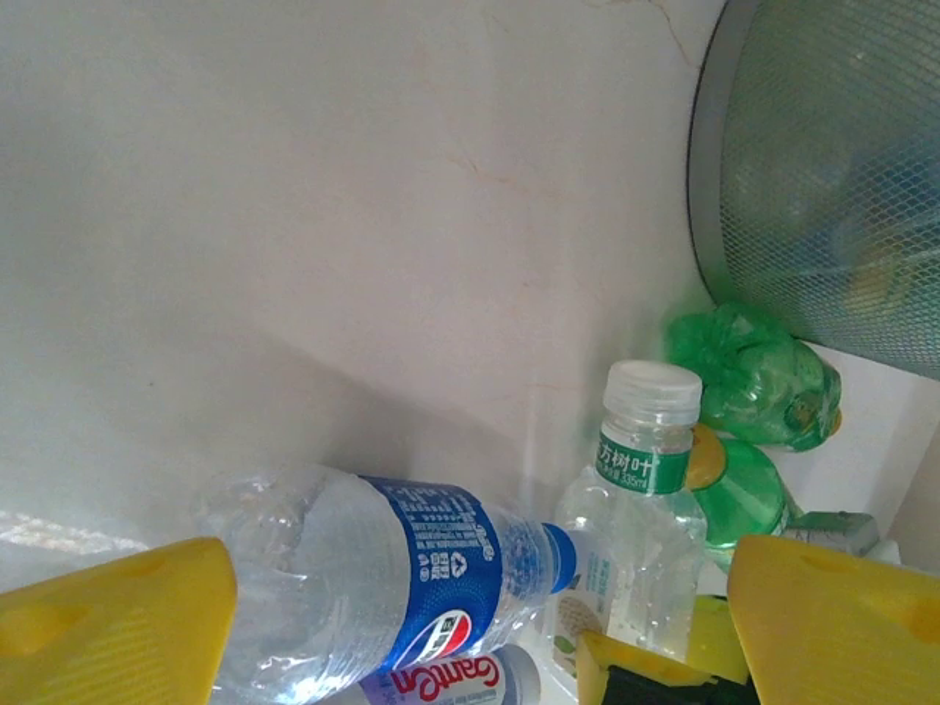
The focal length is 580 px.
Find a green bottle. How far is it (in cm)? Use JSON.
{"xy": [771, 392], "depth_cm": 26.7}
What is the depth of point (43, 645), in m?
0.071
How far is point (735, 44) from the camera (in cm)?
25.3
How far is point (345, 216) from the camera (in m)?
0.181
